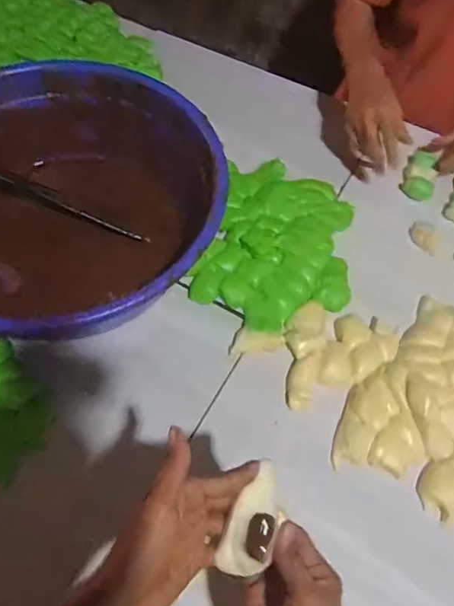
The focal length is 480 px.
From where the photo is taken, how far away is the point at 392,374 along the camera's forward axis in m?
0.618

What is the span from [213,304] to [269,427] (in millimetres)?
183

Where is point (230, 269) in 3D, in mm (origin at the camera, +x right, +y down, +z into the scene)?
(4, -47, 696)

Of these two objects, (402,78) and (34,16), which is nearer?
(402,78)

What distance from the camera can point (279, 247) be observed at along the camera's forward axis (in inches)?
27.36

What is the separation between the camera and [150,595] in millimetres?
322

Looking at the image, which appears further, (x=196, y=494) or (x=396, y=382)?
(x=396, y=382)

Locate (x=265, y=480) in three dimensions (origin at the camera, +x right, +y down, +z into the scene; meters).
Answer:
(0.030, 0.143, 0.387)

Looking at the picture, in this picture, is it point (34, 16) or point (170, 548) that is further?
point (34, 16)

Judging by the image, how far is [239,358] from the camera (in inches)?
25.17

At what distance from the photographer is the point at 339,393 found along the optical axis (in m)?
0.618

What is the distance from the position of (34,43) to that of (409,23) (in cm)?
68.7

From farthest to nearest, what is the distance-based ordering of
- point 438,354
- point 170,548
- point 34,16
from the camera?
point 34,16
point 438,354
point 170,548

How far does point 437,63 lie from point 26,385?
83.3 cm

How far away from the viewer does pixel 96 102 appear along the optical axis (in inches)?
27.78

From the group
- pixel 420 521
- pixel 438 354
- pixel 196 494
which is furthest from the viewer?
pixel 438 354

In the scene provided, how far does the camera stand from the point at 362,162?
2.689 ft

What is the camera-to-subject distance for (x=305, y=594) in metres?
0.359

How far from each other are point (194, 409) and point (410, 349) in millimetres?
295

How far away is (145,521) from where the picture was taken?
316 mm

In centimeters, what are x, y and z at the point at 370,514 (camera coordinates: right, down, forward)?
(16.5, 24.6, 56.3)

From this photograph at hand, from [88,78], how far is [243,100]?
0.232m

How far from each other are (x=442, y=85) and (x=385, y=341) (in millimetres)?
516
